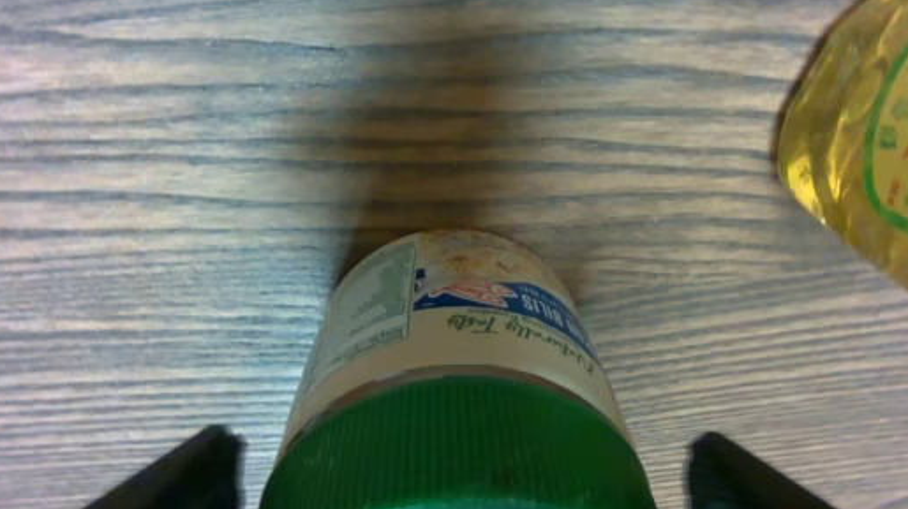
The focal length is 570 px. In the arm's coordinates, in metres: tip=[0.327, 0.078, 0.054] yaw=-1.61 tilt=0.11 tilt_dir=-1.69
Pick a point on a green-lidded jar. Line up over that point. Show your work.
Green-lidded jar: pixel (459, 464)
Going straight down, the gripper lands at: (456, 283)
Gap right in the picture ≈ -0.005 m
Gap up in the picture ≈ 0.020 m, ignoring height (the point only appears below the landing spot because of the viewpoint)
Picture right, in the arm's axes = (cos(yaw), sin(yaw)) = (cos(-1.61), sin(-1.61)) = (-0.039, -0.999)
Picture up, in the arm's axes = (-sin(yaw), cos(yaw)) = (0.999, -0.039)
Move = gap right × picture right + gap up × picture up = -0.005 × (-0.039, -0.999) + 0.020 × (0.999, -0.039) = (0.020, 0.004) m
Goal = tip + move = (0.327, 0.078) + (0.020, 0.004) = (0.347, 0.082) m
Distance to move = √(0.020² + 0.004²) = 0.02040 m
Lined up already (within 0.02 m)? 0.02040 ≥ 0.02, so no
